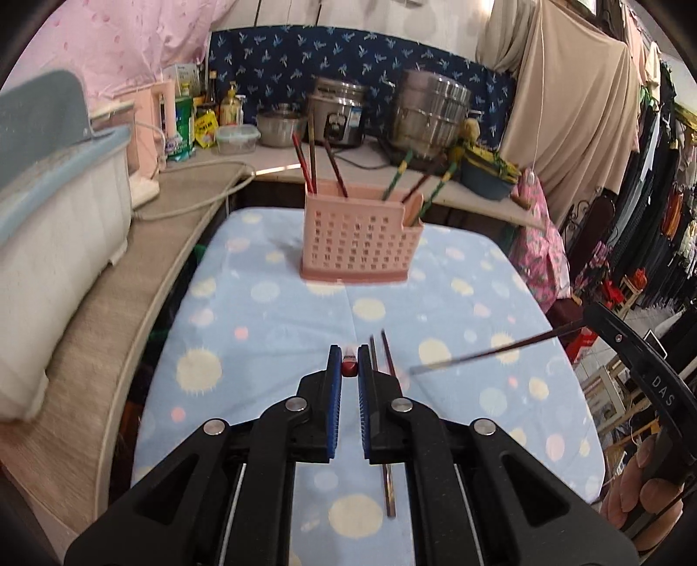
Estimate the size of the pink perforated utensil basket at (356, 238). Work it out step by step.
Physical span ≈ 15.7 cm
Edge pixels: (359, 283), (366, 185)
Span in the image = √((366 − 359)² + (283 − 185)²) = 98 px
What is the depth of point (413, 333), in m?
0.381
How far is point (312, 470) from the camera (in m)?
0.224
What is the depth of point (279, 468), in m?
0.048
